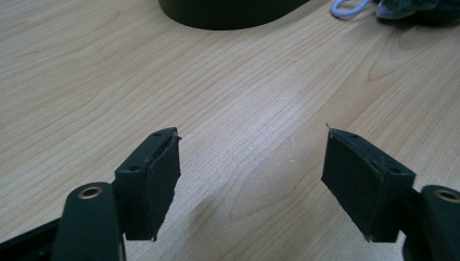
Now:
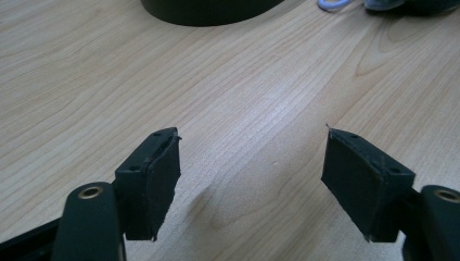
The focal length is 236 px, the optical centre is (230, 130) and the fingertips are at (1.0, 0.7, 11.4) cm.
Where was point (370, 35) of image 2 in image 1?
[381, 42]
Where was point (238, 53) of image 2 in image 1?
[254, 56]
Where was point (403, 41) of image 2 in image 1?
[413, 49]
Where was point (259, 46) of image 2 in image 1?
[275, 50]
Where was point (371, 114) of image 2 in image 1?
[383, 117]
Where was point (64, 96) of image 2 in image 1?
[88, 92]
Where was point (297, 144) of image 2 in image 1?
[312, 143]
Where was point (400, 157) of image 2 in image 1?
[411, 158]
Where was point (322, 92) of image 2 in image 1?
[336, 96]
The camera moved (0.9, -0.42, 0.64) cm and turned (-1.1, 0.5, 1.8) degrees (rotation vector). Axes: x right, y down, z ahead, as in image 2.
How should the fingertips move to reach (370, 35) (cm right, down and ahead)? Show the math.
In image 1: (381, 42)
Lens distortion: small
With the camera's turn undone = (381, 42) rotated by (1.1, -0.5, -1.8) degrees = (376, 33)
Disparity in x = 376 - 370 = 6 px, too small to triangulate
Depth by eye ≈ 17.3 cm
Right of the camera = (x - centre x) · depth / focal length = (370 - 230) · 17.3 / 236 = 10.3 cm
Down from the camera = (y - centre y) · depth / focal length = (35 - 130) · 17.3 / 236 = -7.0 cm
From the fingertips = (right, down, depth) - fingertips = (10.3, -7.0, 17.3) - (1.0, 0.7, 11.4) = (9.3, -7.7, 5.9) cm
Between the fingers? no
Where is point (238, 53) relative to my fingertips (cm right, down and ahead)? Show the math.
In image 1: (254, 56)
Lens distortion: small
With the camera's turn undone = (254, 56) rotated by (1.1, -0.5, -1.8) degrees = (250, 50)
Disparity in x = 250 - 238 = 12 px
Pixels from centre = 250 - 230 = 20 px
Depth = (focal length · move right - pixels from centre · move ahead) / disparity = (236 · 0.9 - 20 · 0.64) / 12 = (212.4 - 12.8) / 12 = 199.6 / 12 = 16.6 cm
Right of the camera = (x - centre x) · depth / focal length = (238 - 230) · 16.6 / 236 = 0.6 cm
Down from the camera = (y - centre y) · depth / focal length = (53 - 130) · 16.6 / 236 = -5.4 cm
From the fingertips = (right, down, depth) - fingertips = (0.6, -5.4, 16.6) - (1.0, 0.7, 11.4) = (-0.4, -6.1, 5.2) cm
Between the fingers? no
